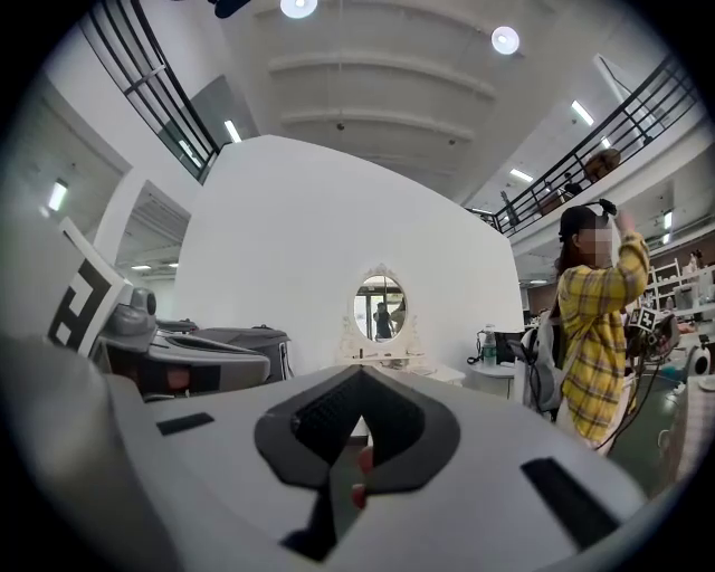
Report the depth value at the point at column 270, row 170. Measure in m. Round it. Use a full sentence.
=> In this image, the depth of the point at column 270, row 170 is roughly 1.5 metres.
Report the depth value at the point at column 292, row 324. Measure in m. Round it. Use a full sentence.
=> In this image, the depth of the point at column 292, row 324 is roughly 1.2 metres.
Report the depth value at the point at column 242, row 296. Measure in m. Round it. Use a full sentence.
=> In this image, the depth of the point at column 242, row 296 is roughly 1.2 metres.
